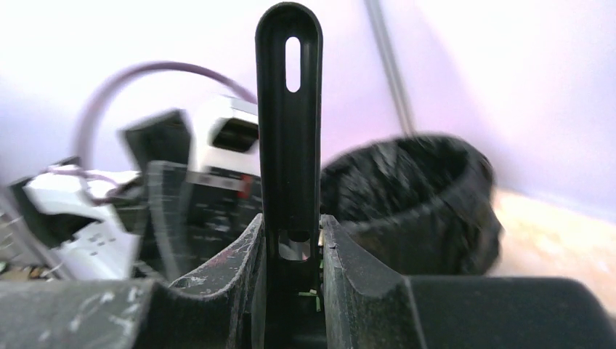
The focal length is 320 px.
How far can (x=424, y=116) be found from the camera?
36.44 inches

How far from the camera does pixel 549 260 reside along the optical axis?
1.719ft

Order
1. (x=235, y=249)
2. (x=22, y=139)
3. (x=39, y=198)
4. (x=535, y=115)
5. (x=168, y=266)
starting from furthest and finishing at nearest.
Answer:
1. (x=22, y=139)
2. (x=535, y=115)
3. (x=39, y=198)
4. (x=168, y=266)
5. (x=235, y=249)

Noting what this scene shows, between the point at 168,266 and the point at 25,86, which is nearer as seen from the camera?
the point at 168,266

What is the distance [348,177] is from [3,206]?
0.759 meters

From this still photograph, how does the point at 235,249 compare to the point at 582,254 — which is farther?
the point at 582,254

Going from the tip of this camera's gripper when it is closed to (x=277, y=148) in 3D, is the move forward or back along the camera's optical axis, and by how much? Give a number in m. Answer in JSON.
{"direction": "back", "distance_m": 0.028}

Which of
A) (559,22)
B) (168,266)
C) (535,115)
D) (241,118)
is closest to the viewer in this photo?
(168,266)

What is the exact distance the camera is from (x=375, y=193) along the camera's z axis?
0.520m

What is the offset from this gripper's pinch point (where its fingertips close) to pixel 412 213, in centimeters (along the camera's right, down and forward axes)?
(11.1, 1.7, 17.3)

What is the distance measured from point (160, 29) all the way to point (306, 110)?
75.3 centimetres

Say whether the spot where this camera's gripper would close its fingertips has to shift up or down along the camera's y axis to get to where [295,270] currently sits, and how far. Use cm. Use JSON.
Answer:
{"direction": "down", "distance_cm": 1.9}

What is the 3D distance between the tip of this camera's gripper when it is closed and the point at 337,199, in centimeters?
37.2

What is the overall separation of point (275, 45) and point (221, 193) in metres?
0.165

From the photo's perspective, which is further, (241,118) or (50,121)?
(50,121)

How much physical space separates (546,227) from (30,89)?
1.082 m

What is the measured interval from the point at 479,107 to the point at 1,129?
3.458ft

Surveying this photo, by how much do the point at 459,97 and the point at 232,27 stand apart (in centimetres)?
58.2

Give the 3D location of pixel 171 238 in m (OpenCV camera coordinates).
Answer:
(-0.094, 0.042, 0.214)

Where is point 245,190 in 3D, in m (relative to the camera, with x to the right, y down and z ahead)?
(-0.054, 0.011, 0.267)

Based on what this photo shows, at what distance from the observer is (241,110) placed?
0.243m

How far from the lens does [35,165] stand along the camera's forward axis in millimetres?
697

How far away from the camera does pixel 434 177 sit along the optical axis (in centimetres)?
48.9

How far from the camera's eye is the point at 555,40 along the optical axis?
1.713 ft

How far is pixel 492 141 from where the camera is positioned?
739 mm

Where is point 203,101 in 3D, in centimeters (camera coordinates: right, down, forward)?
(-26.3, -18.8, 78.3)

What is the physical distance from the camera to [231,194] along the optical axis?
0.259 m
